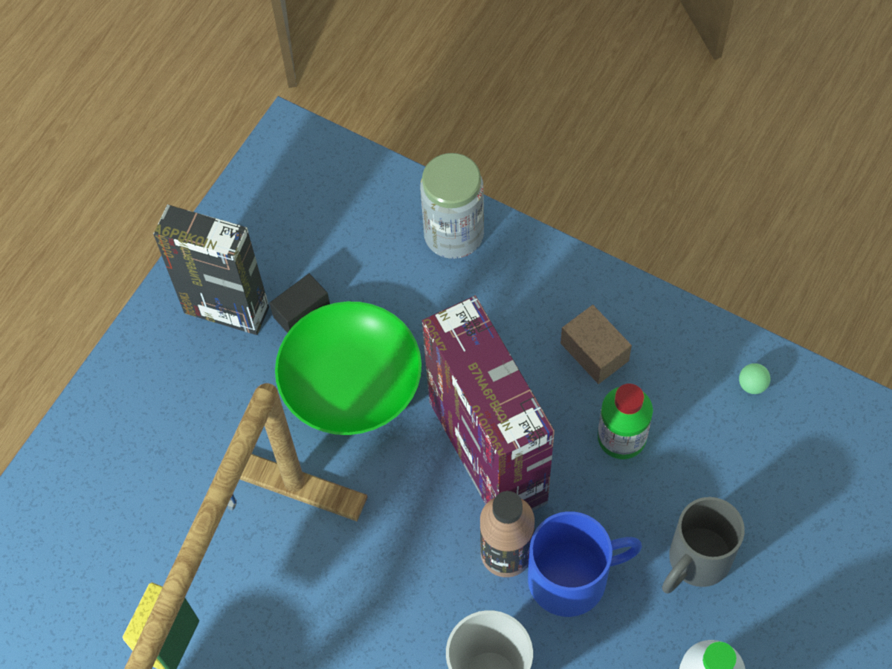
camera to the bottle near [506, 534] distance pls
(Unit: feet) Format: JSON -> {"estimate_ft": 5.3}
If I drew a straight line from the jar near [453, 205] to the ball near [754, 378], how long would it be in feet? Format: JSON -> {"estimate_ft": 1.3}
Judge whether the jar near [453, 205] lies more than 3ft away from the camera. Format: JSON -> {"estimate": true}
Of the two, the point at [832, 39] and the box near [212, 268], which is closest to the camera? Format: JSON -> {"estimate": "box near [212, 268]"}
What's the length of the vector from the bottle near [506, 534] to the box near [212, 268] in feet? Format: JSON -> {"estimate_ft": 1.4}
the depth at the ball near [754, 378] in feet? Format: JSON -> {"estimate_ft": 5.8}
How far does the point at [203, 186] sit from the point at [832, 39] in feet? Format: JSON -> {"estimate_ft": 3.6}
How much more depth does the point at [705, 179] have than the point at [79, 537] in feet? Format: JSON -> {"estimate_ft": 2.9}
